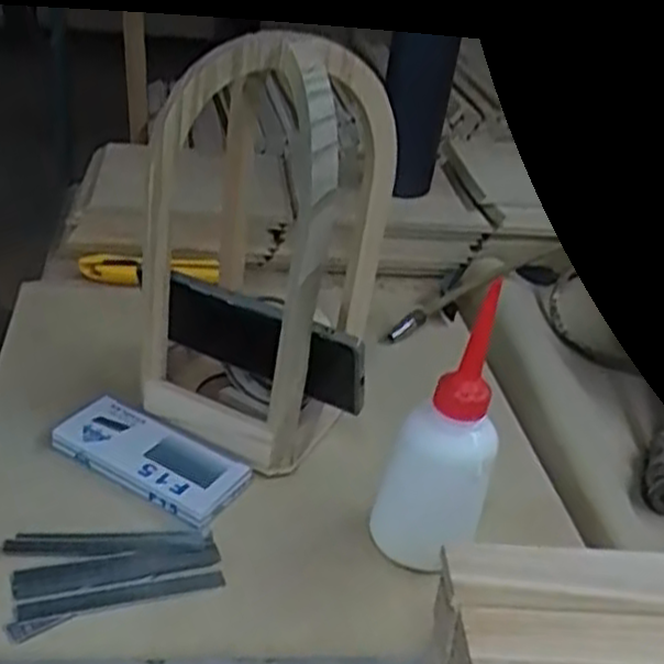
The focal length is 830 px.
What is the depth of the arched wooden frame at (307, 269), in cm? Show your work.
Edges: (307, 33), (223, 450)
Actual span ≈ 28.0 cm
Apparent span = √((307 − 223)² + (450 − 33)²) = 425 px
Distance from the camera = focal length × actual span / apparent span = 830 × 28.0 / 425 = 54.7 cm
